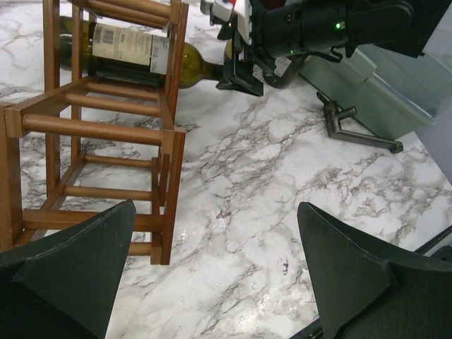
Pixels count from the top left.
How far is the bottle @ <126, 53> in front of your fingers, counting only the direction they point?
0.303 m.
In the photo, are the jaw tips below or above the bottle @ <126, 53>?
Below.
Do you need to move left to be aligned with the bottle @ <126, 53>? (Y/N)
Y.
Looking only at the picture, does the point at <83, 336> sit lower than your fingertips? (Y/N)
Y.
